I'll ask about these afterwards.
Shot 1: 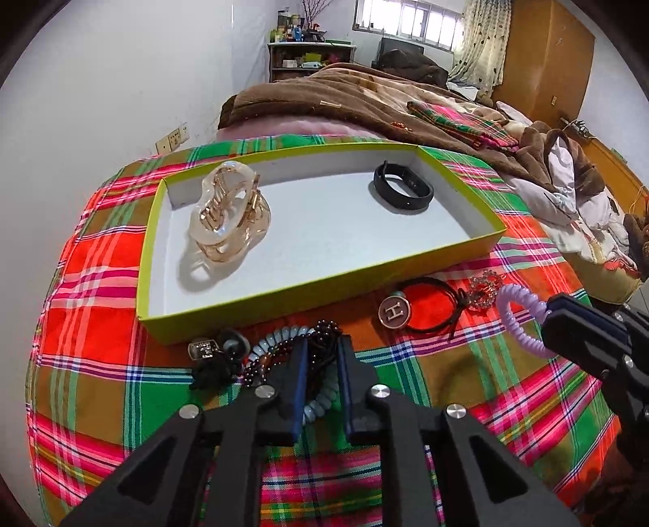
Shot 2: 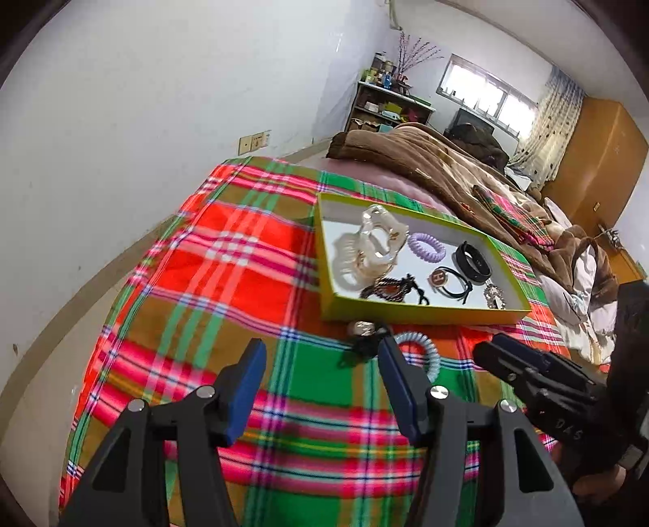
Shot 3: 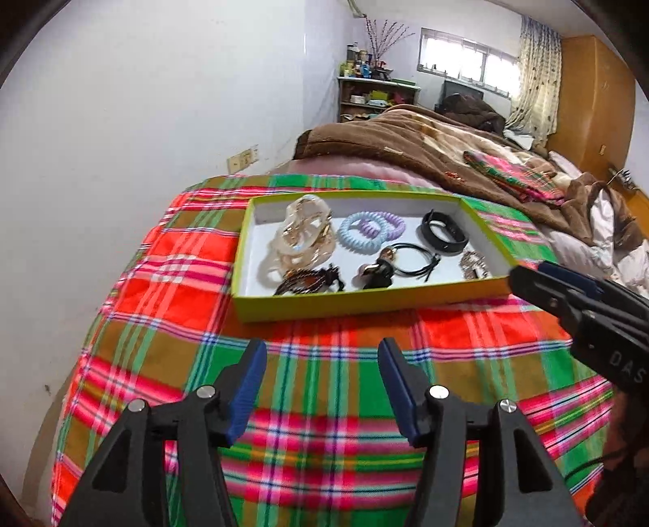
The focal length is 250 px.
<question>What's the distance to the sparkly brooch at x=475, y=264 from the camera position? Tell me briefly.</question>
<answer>Close to 23.6 centimeters.</answer>
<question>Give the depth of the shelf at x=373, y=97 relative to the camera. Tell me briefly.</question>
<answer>Close to 183.0 centimeters.</answer>
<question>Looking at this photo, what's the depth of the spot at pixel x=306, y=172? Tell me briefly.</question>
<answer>Somewhere near 50.6 centimeters.</answer>
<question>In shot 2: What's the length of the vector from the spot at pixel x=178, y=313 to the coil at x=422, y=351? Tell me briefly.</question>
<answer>Best guess: 19.8 centimeters.</answer>
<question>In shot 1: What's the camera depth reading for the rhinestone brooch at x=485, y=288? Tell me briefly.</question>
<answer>Depth: 15.9 centimeters.</answer>
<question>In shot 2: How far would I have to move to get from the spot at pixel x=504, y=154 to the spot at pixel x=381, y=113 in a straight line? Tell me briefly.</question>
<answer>Just about 128.0 centimeters.</answer>
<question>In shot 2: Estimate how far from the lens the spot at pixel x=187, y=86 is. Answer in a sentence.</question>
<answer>I'd say 54.2 centimeters.</answer>
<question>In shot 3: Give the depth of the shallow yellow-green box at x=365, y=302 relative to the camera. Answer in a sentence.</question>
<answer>It's about 18.3 centimeters away.</answer>
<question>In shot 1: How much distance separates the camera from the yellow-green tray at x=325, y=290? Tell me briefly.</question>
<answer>Approximately 13.3 centimeters.</answer>
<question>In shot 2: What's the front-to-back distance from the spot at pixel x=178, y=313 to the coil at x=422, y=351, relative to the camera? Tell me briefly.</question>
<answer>3.5 centimeters behind.</answer>
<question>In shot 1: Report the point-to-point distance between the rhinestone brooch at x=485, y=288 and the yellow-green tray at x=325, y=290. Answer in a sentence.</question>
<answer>That's roughly 12.5 centimeters.</answer>
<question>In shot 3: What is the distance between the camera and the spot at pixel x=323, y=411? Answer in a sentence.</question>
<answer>The camera is 14.4 centimeters from the spot at pixel x=323, y=411.</answer>
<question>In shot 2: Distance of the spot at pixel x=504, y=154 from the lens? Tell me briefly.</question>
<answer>Maybe 170.8 centimeters.</answer>
